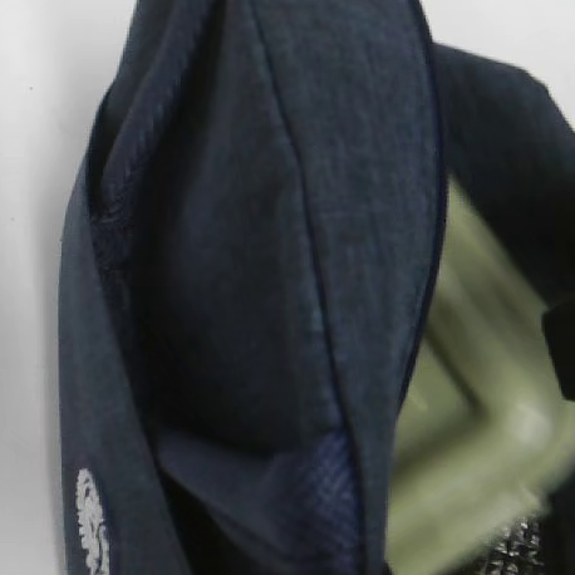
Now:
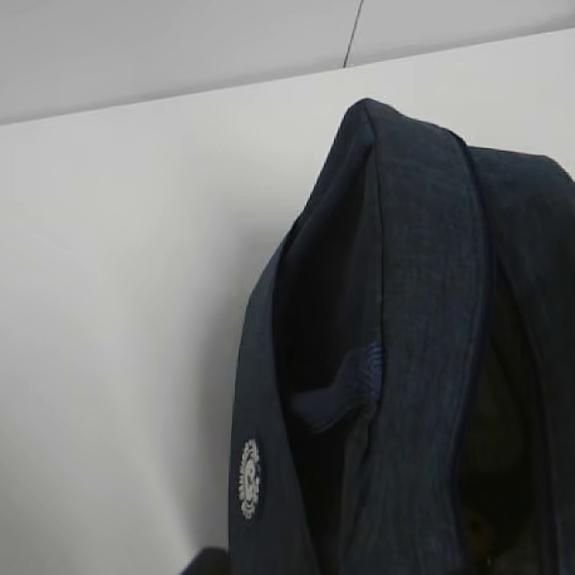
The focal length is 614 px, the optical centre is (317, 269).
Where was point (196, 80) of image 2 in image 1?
out of view
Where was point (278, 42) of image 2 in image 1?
out of view
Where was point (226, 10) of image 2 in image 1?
out of view
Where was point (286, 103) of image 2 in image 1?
out of view
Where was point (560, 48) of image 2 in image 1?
out of view
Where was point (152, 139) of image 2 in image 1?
out of view
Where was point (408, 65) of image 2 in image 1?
out of view
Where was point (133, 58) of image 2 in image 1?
out of view
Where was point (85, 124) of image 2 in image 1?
out of view
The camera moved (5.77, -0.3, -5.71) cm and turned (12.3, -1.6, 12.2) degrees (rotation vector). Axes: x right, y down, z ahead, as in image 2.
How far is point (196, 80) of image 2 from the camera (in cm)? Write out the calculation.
Same point in image 1: out of view, so can't triangulate
Estimated depth ~ 51.7 cm
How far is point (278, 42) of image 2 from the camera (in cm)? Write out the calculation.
Same point in image 1: out of view, so can't triangulate
Estimated depth ~ 53.3 cm
